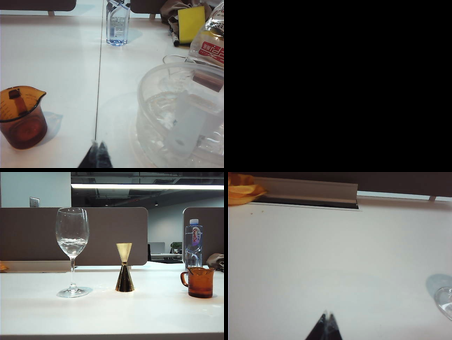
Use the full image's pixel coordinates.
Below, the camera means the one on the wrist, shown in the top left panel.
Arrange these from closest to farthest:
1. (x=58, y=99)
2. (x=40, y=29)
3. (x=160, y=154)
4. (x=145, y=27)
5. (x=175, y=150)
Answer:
1. (x=175, y=150)
2. (x=160, y=154)
3. (x=58, y=99)
4. (x=40, y=29)
5. (x=145, y=27)

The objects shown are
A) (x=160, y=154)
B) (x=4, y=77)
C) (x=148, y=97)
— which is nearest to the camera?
(x=160, y=154)

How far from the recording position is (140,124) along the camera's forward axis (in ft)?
0.780

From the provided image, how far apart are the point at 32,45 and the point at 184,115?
1.368 feet

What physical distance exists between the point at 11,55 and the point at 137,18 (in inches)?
18.92

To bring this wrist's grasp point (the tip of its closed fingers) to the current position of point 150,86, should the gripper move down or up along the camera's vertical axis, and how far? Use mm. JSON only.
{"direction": "up", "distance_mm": 32}

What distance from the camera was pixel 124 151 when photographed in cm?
20.9

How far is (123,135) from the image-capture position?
225 millimetres

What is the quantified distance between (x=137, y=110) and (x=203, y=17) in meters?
0.353

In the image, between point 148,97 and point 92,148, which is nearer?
point 92,148

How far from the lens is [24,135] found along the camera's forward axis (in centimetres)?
19.2

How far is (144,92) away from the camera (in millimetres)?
227

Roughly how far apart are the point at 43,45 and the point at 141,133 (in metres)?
0.355

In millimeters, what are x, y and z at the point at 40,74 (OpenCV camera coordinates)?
(-153, -19, 332)

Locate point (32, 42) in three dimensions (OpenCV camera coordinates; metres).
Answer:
(-0.226, -0.114, 0.445)

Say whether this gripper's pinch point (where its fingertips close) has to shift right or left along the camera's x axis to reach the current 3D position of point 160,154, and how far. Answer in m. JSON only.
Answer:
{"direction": "right", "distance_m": 0.064}

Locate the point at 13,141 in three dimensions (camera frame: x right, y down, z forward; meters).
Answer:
(-0.123, 0.070, 0.194)

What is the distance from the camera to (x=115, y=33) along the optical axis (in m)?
0.434

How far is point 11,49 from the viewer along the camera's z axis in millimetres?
410

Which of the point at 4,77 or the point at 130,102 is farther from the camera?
the point at 4,77

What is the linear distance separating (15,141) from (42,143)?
1.26 inches

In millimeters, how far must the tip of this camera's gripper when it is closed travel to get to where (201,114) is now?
124

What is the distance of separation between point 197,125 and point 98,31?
1.485 feet

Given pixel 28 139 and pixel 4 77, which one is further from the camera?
pixel 4 77

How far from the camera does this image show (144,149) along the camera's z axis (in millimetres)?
210

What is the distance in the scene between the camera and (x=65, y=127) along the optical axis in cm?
23.4

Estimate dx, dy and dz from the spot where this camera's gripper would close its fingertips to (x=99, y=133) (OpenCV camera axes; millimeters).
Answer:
(-12, 34, 131)
